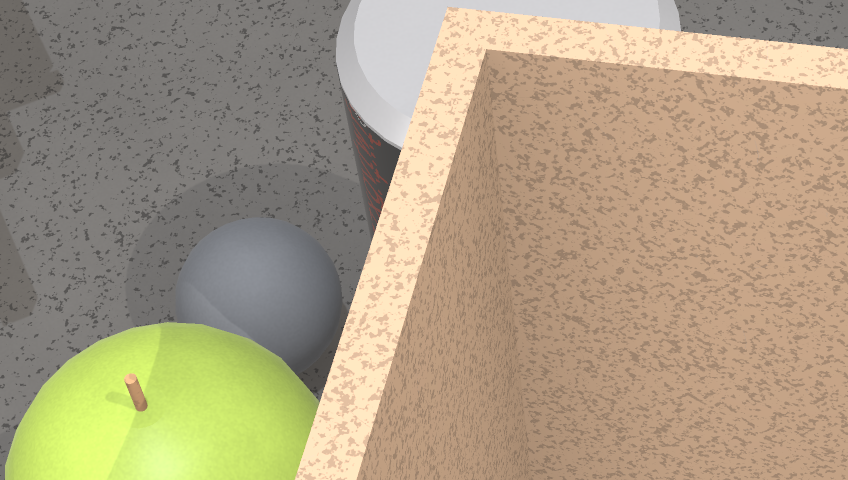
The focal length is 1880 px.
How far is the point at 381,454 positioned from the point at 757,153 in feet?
0.262

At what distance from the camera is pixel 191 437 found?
373mm

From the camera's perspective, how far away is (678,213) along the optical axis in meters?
0.306

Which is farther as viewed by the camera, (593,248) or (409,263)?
(593,248)

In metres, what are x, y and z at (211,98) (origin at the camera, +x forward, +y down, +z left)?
(0.518, -0.039, 0.059)

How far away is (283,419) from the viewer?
1.261 feet

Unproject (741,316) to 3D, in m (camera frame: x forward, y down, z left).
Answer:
(0.324, 0.013, -0.055)

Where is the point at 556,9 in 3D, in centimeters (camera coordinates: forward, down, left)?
(35.6, -4.4, -2.5)

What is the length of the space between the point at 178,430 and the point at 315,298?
0.229 ft

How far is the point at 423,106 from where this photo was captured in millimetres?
280

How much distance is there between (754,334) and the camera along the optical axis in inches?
12.90

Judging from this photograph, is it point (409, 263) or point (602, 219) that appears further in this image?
point (602, 219)

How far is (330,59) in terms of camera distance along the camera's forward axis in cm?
52.2

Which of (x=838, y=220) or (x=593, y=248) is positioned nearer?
(x=838, y=220)

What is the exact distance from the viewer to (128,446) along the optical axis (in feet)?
1.223

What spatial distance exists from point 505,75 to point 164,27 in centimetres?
26.4

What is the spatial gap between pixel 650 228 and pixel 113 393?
127 millimetres

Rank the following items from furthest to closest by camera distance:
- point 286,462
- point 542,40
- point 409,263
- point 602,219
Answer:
point 286,462, point 602,219, point 542,40, point 409,263

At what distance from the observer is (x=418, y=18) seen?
35.8 cm

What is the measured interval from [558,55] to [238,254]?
165 mm

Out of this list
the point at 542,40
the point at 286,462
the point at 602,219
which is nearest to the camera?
the point at 542,40

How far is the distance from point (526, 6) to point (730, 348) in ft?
0.251

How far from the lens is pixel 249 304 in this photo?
1.407 ft
